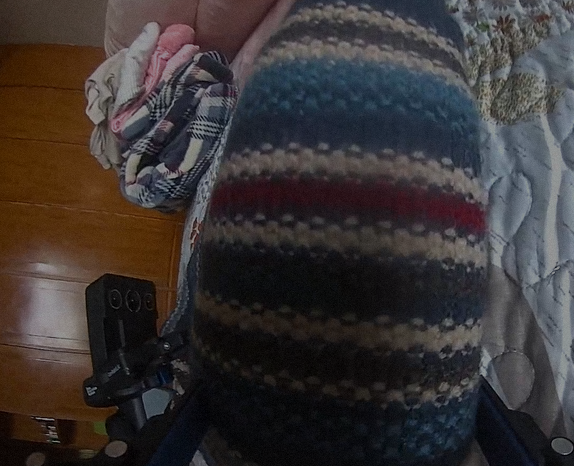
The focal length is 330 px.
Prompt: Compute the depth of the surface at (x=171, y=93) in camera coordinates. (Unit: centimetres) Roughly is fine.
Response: Somewhere near 53 centimeters.

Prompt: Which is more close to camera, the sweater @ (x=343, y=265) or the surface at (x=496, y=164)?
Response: The sweater @ (x=343, y=265), it seems.

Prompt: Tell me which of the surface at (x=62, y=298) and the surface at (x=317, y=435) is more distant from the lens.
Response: The surface at (x=62, y=298) is farther.

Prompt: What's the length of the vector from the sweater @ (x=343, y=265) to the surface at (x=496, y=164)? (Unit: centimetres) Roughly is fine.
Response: It comes to 8 centimeters.

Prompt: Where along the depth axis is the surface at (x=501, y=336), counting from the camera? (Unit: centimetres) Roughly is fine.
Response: The camera is 9 centimeters from the surface at (x=501, y=336).

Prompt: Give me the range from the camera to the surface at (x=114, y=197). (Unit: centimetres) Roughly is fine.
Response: 170 centimeters or so.

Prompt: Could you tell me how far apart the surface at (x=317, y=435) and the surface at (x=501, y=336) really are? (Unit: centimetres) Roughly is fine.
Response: They're about 7 centimeters apart.

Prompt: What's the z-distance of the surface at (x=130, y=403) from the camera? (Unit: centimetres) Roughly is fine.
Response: Roughly 23 centimeters.

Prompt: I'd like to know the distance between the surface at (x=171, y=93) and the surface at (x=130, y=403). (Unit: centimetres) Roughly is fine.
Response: About 50 centimeters apart.

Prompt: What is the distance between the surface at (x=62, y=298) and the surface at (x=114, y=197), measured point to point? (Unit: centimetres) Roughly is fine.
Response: Straight line: 63 centimeters.

